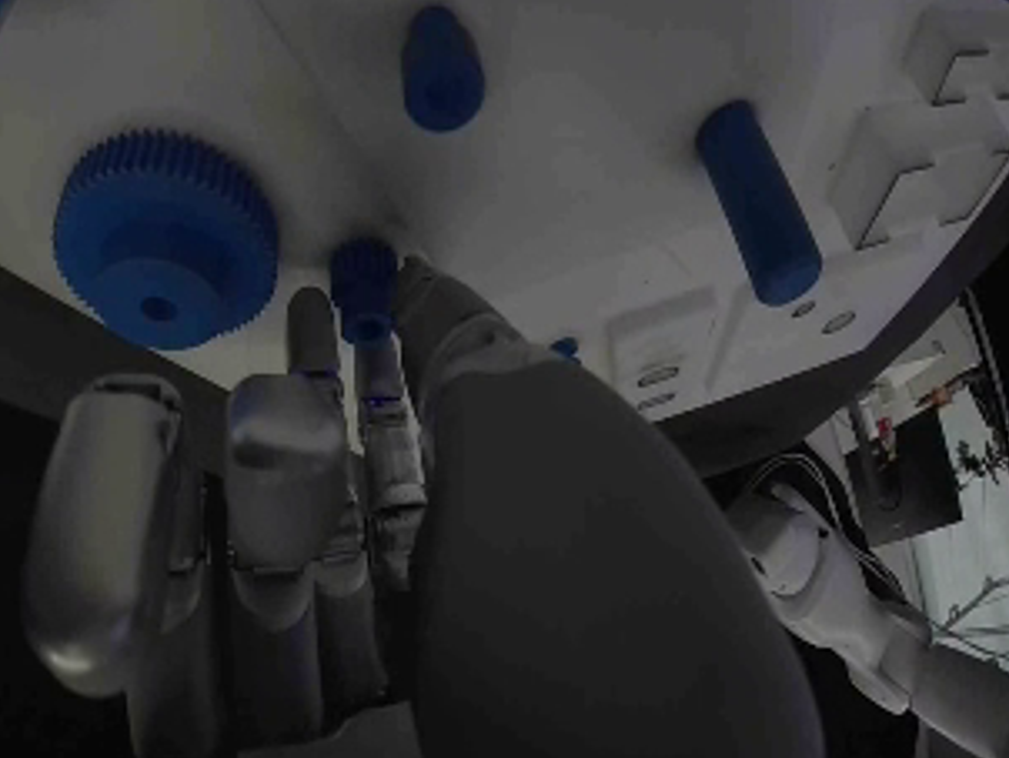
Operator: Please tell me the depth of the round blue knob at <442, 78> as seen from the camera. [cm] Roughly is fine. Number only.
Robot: 6
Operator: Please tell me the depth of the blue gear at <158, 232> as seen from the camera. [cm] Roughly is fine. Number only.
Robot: 9
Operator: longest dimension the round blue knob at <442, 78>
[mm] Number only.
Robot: 18
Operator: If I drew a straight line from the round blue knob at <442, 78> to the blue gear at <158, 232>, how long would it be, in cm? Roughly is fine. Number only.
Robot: 7
